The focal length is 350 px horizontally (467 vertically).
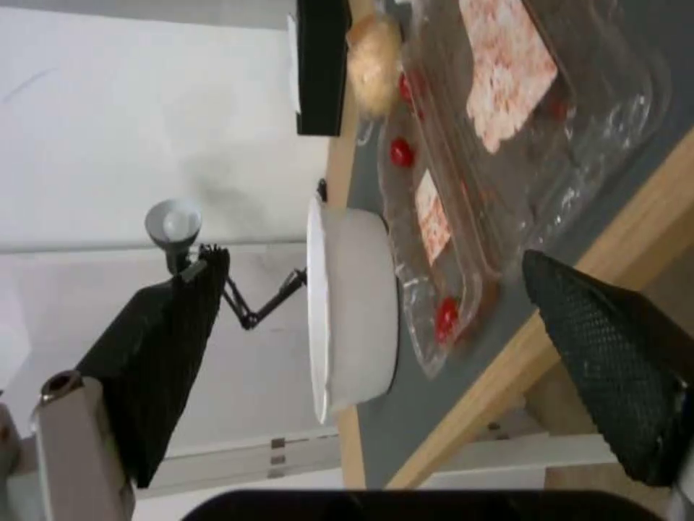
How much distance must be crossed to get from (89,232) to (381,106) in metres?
1.053

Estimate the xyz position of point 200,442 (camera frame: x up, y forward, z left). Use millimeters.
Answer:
(-429, 1089, 460)

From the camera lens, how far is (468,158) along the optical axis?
249 millimetres

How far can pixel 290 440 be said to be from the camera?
1132mm

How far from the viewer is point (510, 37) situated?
0.197m

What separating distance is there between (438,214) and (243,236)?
3.340 ft

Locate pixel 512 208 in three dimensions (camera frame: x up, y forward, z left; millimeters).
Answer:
(24, 219, -103)

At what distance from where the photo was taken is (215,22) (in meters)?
0.770

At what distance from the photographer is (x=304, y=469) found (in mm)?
1061

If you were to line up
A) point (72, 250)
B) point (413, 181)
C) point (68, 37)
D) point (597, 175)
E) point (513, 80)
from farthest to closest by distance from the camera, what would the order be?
point (72, 250)
point (68, 37)
point (413, 181)
point (513, 80)
point (597, 175)

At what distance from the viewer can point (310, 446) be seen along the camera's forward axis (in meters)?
1.116

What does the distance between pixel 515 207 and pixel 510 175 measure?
0.60 inches

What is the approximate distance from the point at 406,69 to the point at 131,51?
0.725m

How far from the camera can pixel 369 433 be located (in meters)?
0.550

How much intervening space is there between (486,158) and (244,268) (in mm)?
1093

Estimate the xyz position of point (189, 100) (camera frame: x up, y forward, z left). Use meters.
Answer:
(0.293, 0.861, 0.392)

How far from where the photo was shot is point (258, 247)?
4.009 ft

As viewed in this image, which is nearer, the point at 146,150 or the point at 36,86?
the point at 36,86

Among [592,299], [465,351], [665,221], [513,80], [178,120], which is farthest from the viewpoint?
[178,120]

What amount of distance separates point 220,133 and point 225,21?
22.4 cm

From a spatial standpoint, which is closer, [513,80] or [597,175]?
[597,175]

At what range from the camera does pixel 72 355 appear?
1.074 meters

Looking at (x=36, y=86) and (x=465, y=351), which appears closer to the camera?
(x=465, y=351)
